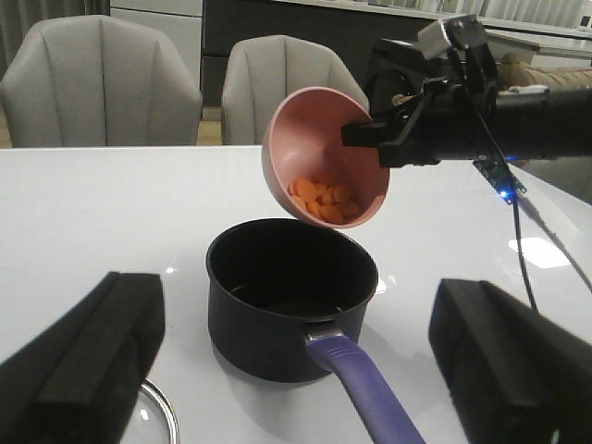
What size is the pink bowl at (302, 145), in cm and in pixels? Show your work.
Actual span ≈ 13.2 cm
Edges: (298, 91), (345, 227)
Span in pixels = √((345 − 298)² + (227 − 91)²) = 144 px
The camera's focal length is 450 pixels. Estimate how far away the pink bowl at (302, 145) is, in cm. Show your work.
Depth = focal length × actual span ÷ span in pixels = 450 × 13.2 ÷ 144 = 41.2 cm
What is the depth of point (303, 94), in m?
0.418
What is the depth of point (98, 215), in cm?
64.5
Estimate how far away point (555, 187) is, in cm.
103.7
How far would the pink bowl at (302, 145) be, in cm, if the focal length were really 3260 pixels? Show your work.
Depth = focal length × actual span ÷ span in pixels = 3260 × 13.2 ÷ 144 = 298.8 cm
